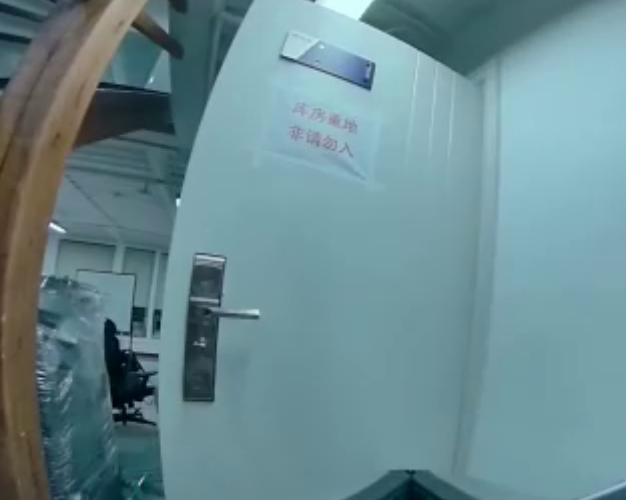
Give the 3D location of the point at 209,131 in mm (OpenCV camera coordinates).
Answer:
(-240, -271, 717)

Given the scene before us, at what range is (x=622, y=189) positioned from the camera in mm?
522

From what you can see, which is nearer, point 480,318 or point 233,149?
point 233,149

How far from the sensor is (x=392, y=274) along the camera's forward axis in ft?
2.725

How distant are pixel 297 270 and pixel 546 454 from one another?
0.841m

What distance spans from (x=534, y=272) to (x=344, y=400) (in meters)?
0.666

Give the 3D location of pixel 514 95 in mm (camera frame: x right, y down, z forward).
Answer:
(680, -608, 925)

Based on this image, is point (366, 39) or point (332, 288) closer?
point (332, 288)

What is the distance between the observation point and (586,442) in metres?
0.440

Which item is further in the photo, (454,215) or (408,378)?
(454,215)

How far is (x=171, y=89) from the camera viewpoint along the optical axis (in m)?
1.982

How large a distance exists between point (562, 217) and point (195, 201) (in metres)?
0.936

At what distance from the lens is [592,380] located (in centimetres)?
48.3

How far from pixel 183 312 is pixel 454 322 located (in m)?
0.773

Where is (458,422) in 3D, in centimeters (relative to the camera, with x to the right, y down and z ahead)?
(47.4, 58.4, 83.2)

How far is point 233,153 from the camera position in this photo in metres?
0.731

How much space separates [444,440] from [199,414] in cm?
75.8

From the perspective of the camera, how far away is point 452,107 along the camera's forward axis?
1.015m

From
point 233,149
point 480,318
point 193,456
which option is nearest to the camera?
point 193,456

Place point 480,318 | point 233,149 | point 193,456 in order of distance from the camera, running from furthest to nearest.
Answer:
1. point 480,318
2. point 233,149
3. point 193,456

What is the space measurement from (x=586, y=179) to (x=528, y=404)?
677mm

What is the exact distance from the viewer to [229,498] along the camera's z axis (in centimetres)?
58.9

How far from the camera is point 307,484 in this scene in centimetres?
65.1
